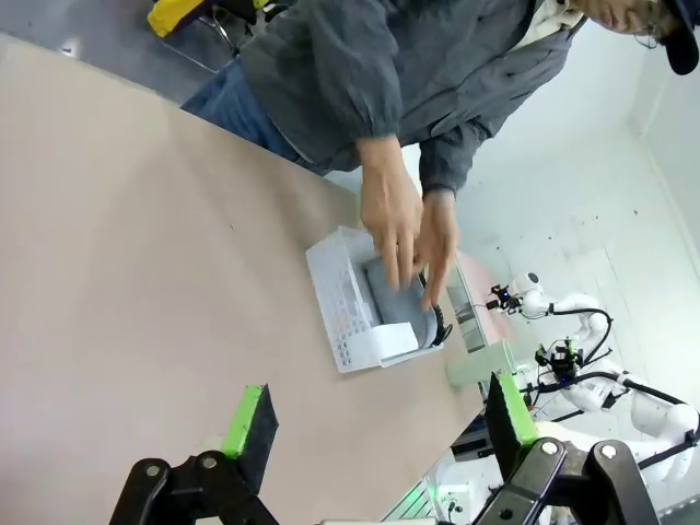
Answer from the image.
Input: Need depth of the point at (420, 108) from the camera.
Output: 0.7 m
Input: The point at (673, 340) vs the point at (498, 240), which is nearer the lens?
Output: the point at (673, 340)
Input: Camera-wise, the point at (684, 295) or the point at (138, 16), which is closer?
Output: the point at (138, 16)
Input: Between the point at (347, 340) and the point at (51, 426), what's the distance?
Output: 0.4 m
